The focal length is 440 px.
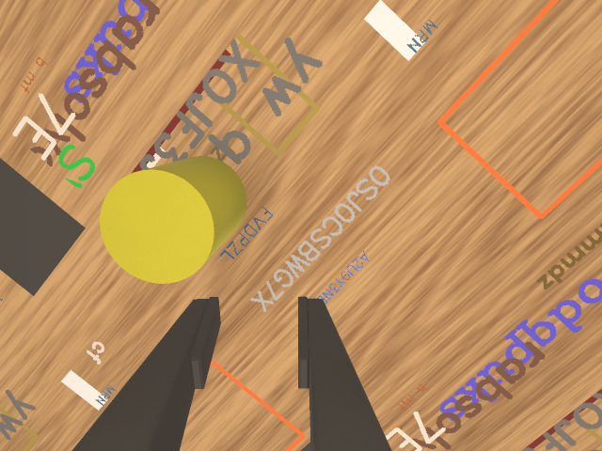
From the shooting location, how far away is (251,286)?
0.197 m

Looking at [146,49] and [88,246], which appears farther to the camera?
[88,246]

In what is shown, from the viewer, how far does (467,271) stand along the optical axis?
188 millimetres

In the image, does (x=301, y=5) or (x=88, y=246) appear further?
(x=88, y=246)

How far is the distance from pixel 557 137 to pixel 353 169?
0.080 meters

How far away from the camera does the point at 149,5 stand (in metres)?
0.173

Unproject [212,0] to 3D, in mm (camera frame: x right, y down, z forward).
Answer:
(-34, -87, 171)

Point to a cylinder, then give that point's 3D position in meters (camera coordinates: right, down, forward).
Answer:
(171, 217), at (-0.041, -0.003, 0.139)

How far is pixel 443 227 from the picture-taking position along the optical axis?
0.604ft

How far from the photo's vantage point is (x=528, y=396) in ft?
0.653

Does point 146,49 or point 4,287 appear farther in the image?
point 4,287

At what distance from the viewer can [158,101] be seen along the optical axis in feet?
0.595

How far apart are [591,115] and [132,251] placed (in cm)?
17.5

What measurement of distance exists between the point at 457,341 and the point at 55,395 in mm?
196

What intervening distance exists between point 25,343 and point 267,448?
0.128 meters

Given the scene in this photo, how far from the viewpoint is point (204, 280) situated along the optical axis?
0.652 feet

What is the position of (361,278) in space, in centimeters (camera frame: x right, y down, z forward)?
(2.6, 2.3, 19.2)

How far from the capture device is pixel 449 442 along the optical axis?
20.8 centimetres
